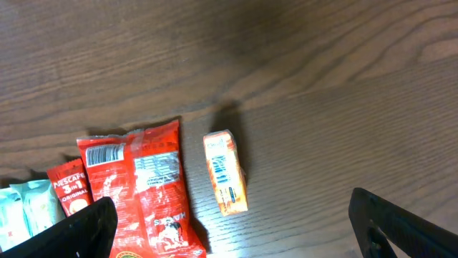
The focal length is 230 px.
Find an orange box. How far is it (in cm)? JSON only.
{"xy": [223, 165], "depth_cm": 20.8}
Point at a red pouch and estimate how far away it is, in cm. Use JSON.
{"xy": [66, 175], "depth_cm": 24.1}
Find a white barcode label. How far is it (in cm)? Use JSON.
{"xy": [104, 154], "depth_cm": 23.5}
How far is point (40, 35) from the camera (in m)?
0.266
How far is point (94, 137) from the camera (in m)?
0.257
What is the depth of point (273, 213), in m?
0.259
